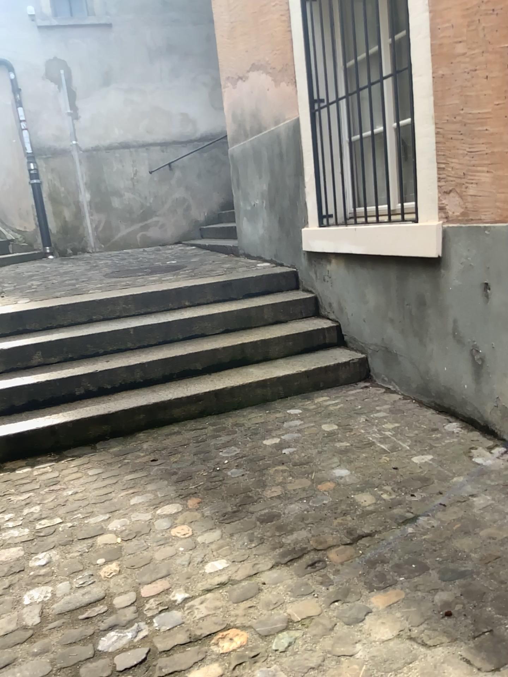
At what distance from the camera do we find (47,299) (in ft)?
12.6

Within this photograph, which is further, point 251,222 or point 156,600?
point 251,222

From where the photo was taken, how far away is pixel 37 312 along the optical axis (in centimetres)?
365

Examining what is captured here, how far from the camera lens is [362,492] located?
2.12m

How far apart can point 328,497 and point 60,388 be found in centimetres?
173

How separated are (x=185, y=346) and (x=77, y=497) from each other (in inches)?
54.2

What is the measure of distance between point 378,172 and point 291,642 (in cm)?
271

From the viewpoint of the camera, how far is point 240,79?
4.34 metres

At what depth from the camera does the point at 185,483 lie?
7.68 ft

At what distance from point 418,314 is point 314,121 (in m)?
1.63

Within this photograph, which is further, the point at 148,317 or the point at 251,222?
the point at 251,222

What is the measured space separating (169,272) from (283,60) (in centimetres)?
176

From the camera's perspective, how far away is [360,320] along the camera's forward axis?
3.47m

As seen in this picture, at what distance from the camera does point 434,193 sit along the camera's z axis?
8.46 ft

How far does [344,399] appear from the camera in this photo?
3133 mm

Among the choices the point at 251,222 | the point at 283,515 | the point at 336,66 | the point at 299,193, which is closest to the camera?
the point at 283,515

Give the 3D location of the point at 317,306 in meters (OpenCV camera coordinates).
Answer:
(0.46, -0.17, 3.97)

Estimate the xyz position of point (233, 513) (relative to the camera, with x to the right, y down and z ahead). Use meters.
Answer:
(-0.07, 0.67, 2.07)

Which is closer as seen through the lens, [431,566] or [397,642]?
[397,642]

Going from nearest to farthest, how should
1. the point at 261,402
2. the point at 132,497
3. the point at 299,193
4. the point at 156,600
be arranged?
the point at 156,600 → the point at 132,497 → the point at 261,402 → the point at 299,193

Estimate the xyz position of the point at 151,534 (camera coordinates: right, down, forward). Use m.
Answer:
(-0.36, 0.72, 1.98)

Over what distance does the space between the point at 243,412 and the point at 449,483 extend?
1261mm

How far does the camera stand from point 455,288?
2525mm
